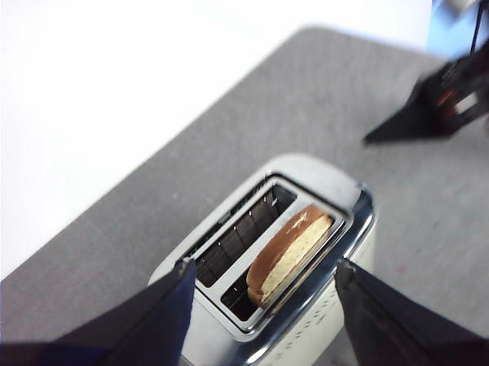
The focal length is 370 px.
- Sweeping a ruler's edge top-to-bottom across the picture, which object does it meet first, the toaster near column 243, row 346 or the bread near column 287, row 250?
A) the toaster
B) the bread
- B
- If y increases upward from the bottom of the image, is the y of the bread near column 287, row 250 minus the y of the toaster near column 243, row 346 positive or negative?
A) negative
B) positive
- B
